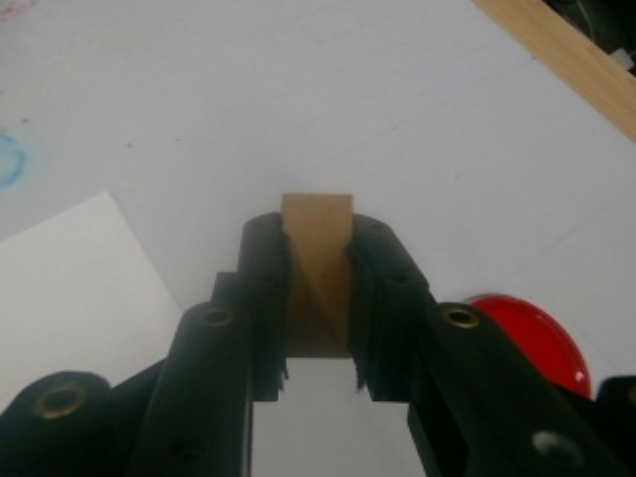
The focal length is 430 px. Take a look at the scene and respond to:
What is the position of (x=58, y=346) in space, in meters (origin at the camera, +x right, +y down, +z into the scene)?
(-0.124, 0.052, 0.195)

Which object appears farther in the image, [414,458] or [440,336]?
[414,458]

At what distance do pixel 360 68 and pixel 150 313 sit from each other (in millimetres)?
225

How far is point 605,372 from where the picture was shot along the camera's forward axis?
0.815 feet

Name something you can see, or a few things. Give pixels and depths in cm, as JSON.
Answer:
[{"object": "brown stamp", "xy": [317, 269], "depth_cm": 9.5}]

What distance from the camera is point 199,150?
0.853 ft

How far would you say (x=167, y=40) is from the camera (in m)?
0.295

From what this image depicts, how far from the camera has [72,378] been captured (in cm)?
6.0

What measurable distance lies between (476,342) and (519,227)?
237mm

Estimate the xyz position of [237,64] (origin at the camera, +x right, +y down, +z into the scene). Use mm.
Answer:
(-57, -122, 297)

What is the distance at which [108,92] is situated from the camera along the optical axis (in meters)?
0.265

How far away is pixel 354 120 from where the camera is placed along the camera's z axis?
0.965 ft

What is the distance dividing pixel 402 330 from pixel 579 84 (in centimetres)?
39.0

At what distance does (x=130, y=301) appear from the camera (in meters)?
0.212

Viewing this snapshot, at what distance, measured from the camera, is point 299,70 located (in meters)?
0.306

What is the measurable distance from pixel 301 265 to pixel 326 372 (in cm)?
13.6

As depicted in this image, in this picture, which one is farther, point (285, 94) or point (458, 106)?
point (458, 106)
